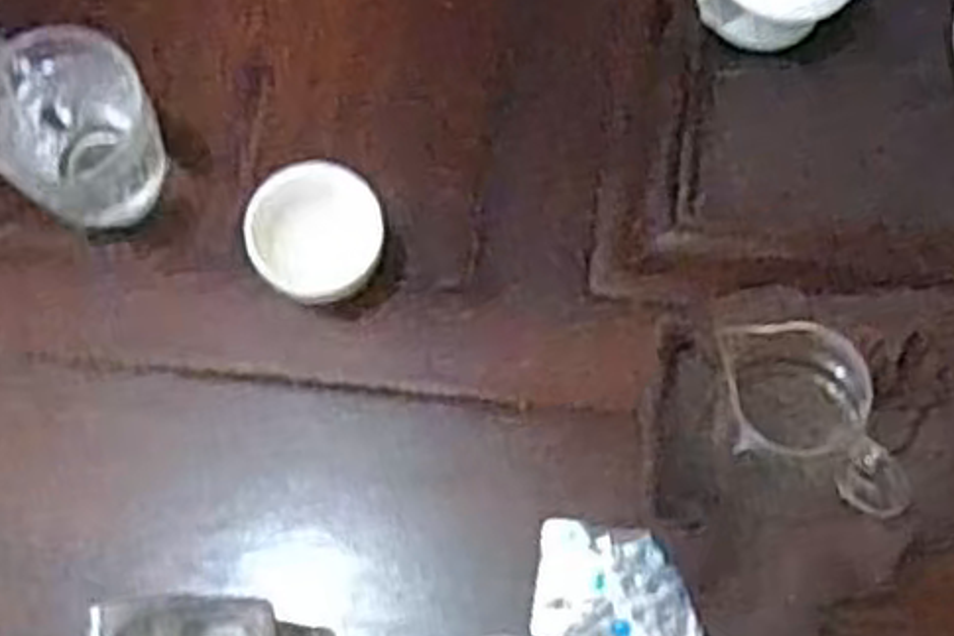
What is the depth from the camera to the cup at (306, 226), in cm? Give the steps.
Edge pixels: (314, 160), (314, 309)
Physical span across the line of sight ≈ 7.3 cm
Span in the image = 309 - 160 = 149 px
Focal length ≈ 1420 px
Depth = focal length × physical span / span in the image = 1420 × 7.3 / 149 = 69.6 cm
